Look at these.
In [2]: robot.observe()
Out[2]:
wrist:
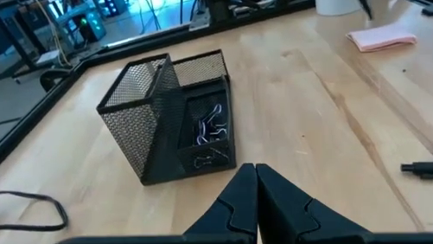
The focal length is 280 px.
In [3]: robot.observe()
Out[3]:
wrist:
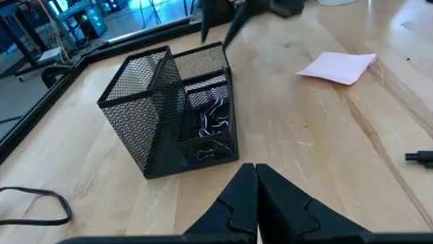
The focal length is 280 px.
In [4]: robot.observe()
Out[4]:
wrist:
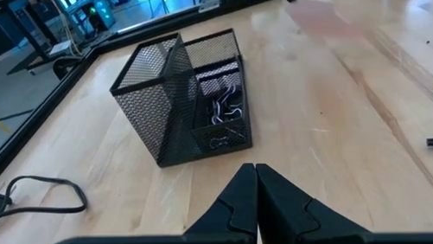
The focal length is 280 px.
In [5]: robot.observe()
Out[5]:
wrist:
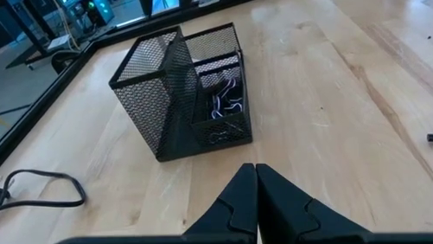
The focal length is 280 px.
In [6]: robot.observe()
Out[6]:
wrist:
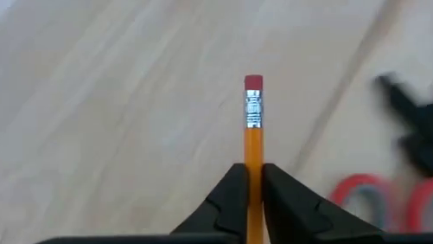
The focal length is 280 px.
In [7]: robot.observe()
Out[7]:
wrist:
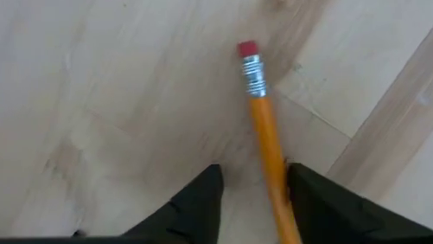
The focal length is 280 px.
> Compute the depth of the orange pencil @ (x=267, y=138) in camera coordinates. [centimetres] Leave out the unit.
9.1
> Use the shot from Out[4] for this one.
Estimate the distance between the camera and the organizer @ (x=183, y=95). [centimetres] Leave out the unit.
29.2
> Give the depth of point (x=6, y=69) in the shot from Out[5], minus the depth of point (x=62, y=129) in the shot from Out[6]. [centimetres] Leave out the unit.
399.6
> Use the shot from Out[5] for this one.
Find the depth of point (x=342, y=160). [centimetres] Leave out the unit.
22.4
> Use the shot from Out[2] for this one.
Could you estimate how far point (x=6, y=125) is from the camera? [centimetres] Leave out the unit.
269.5
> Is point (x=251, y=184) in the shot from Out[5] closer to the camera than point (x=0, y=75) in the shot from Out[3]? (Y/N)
Y
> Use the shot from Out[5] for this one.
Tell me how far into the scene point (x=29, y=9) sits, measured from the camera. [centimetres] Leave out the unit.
347.7
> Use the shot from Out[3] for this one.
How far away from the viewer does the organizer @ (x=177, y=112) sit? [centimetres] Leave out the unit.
31.2
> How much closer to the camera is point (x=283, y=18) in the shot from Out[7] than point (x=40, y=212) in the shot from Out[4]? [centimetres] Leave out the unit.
21.7
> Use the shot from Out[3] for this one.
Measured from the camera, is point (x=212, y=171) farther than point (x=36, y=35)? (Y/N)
N
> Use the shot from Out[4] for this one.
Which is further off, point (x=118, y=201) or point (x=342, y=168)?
point (x=118, y=201)
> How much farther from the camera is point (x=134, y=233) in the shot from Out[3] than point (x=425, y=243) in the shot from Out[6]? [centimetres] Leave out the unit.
21.4
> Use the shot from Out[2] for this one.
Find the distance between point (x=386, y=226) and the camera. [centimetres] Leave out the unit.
19.2
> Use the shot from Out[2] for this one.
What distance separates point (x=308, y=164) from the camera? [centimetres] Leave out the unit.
25.8
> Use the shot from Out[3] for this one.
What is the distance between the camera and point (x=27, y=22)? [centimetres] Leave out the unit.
352.7
